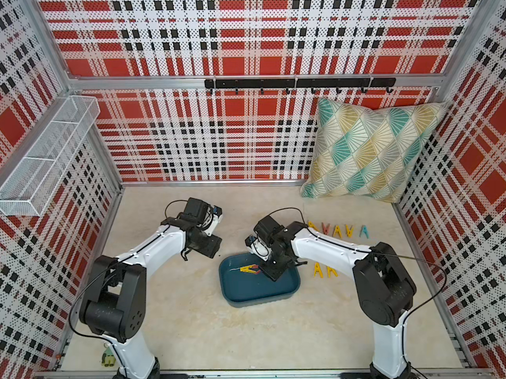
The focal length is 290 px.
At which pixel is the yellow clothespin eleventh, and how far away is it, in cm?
(318, 271), 96.7 cm
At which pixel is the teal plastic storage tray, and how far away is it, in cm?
(241, 285), 94.7 cm
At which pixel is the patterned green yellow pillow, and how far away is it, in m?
(357, 151), 0.957 m
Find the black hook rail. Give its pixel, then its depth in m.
(331, 83), 0.923 m
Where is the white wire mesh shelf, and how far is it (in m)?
(28, 190), 0.700 m
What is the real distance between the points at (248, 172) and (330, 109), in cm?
46.6
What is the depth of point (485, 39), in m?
0.794
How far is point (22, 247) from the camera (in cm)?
74.3
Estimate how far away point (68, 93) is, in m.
0.901
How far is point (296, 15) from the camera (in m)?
0.790
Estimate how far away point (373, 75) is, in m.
0.907
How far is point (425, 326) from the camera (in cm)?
86.3
